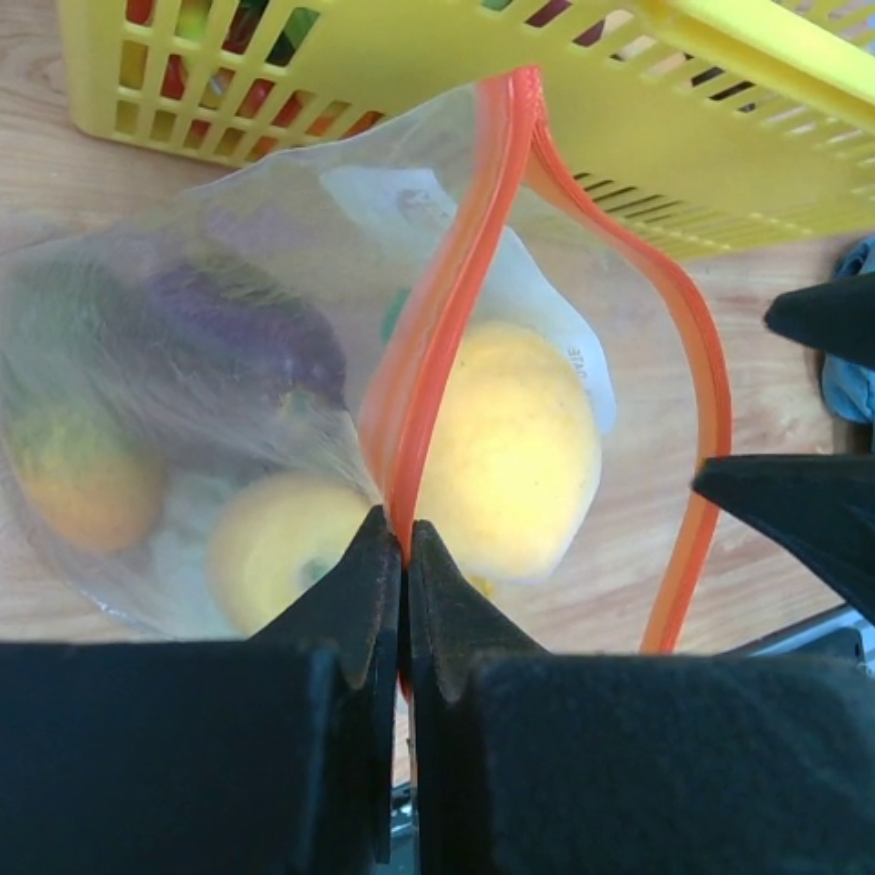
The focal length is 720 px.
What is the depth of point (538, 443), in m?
0.20
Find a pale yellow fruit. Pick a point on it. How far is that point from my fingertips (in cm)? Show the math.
Where the fingertips would meet: at (402, 532), depth ≈ 14.9 cm
Pale yellow fruit: at (514, 454), depth ≈ 19.7 cm
Ahead = object depth - fingertip depth = 19.7 - 14.9 = 4.8 cm
Right of the fingertips ≈ 3.1 cm
Down from the fingertips ≈ -1.5 cm
Distance = sqrt(ahead^2 + right^2 + down^2) = sqrt(4.8^2 + 3.1^2 + (-1.5)^2) = 5.9 cm
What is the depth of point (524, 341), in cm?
20.4
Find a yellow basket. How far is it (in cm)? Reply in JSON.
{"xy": [730, 126], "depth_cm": 27.5}
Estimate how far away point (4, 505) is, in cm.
30.4
